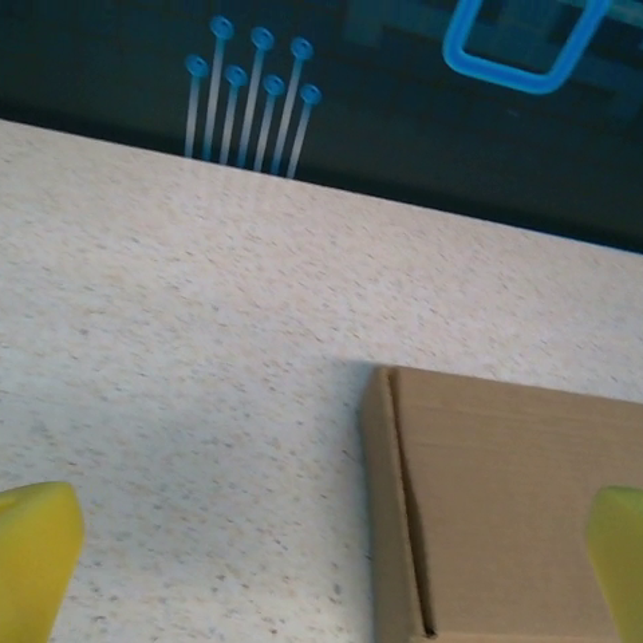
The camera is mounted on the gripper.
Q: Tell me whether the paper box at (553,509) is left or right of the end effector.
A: right
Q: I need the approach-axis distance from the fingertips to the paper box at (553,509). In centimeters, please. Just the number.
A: 14.9
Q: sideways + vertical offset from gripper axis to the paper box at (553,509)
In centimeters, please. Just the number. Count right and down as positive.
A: (12.6, 15.7)
